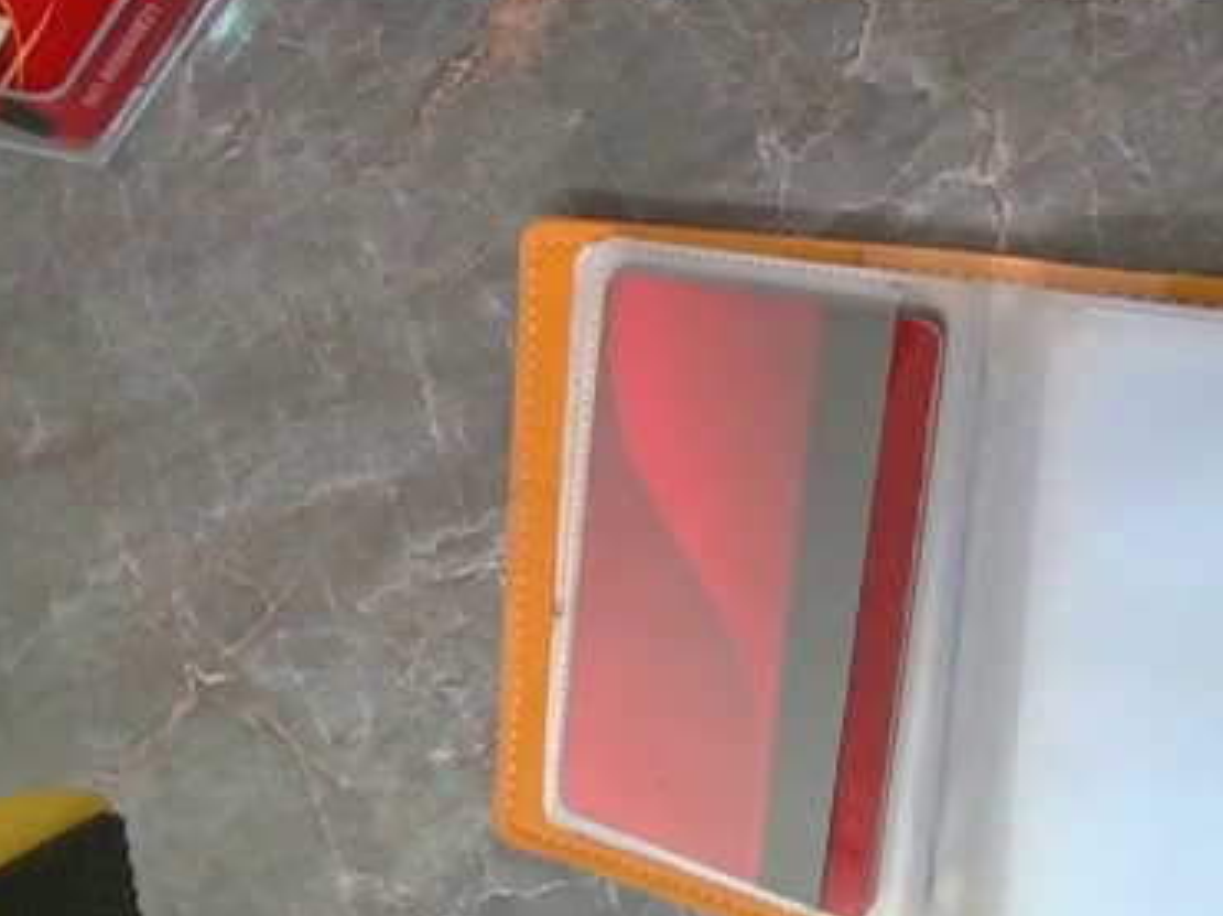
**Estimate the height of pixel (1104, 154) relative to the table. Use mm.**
Relative to the table, the height of pixel (1104, 154) is 0 millimetres.

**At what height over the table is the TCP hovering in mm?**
The fingertips are 90 millimetres off the table.

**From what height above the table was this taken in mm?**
The lens's height over the table is 169 millimetres.

